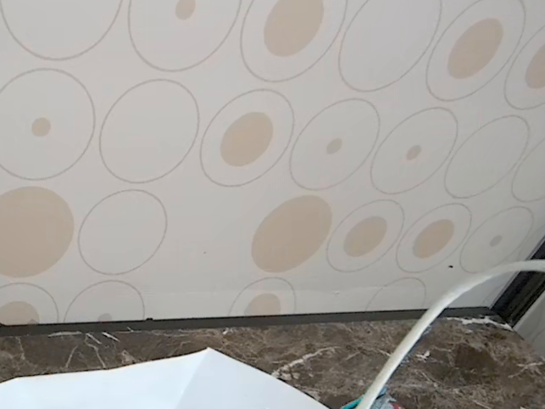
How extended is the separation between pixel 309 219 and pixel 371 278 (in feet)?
0.554

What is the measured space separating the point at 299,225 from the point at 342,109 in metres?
0.139

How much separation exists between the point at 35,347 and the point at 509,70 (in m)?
0.590

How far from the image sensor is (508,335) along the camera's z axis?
94.3 centimetres

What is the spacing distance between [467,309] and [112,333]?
0.559 meters

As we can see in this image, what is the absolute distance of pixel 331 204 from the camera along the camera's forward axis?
0.760 metres

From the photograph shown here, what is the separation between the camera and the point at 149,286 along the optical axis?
67.8 centimetres

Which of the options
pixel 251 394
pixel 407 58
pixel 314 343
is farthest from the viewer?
pixel 314 343

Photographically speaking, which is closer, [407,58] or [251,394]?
[251,394]

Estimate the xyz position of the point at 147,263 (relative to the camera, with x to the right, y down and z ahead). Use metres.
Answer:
(-0.142, 0.063, 0.658)

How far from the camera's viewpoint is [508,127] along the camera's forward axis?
82.8 centimetres

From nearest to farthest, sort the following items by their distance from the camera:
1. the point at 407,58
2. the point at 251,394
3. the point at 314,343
the point at 251,394 < the point at 407,58 < the point at 314,343

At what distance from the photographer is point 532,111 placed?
830mm

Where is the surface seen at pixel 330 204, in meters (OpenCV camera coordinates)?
(0.060, 0.004, 0.758)

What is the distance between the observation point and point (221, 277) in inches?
28.76

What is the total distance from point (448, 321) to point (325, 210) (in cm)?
28.1

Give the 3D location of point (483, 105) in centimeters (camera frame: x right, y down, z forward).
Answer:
(21.7, -9.6, 78.5)

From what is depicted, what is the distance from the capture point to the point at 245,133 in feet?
2.085

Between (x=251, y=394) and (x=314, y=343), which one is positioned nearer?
(x=251, y=394)

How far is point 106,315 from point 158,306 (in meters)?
0.070

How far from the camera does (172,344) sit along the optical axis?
64.8 cm

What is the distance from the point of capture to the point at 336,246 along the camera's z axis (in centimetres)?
80.4
